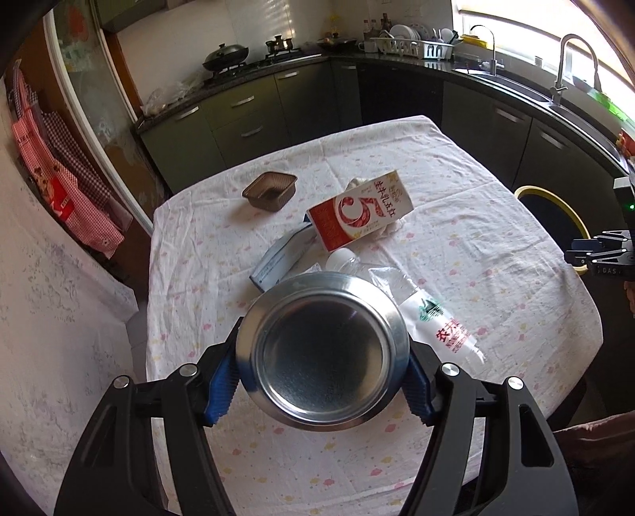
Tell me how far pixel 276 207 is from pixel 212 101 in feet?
4.08

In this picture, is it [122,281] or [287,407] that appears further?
[122,281]

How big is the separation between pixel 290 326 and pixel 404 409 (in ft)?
0.54

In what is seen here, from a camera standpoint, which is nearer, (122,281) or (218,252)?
(218,252)

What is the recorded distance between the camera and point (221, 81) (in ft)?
3.67

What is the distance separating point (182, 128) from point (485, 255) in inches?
59.35

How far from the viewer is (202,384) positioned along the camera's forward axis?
6.8 centimetres

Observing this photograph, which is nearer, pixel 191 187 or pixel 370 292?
pixel 370 292

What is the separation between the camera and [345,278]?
0.288 feet

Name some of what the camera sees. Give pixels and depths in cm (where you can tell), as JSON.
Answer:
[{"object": "blue-grey box", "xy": [284, 256], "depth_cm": 27.0}, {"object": "drink can", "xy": [322, 351], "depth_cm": 8.3}, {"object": "clear plastic bottle", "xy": [420, 310]}, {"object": "brown tray", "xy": [271, 190], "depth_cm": 35.9}, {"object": "sink tap", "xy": [561, 68]}]

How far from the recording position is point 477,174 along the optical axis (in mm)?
338

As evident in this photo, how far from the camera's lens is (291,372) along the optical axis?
0.269ft

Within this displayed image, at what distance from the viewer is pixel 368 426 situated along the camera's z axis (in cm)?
17.1

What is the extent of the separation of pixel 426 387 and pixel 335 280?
0.164 feet

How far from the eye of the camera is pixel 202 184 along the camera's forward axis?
1.310 feet

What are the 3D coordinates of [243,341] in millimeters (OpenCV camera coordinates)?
(-26, 29, 84)

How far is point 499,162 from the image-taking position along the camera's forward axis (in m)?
0.67

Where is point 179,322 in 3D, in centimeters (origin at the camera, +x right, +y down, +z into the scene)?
(-16.7, 7.6, 26.4)
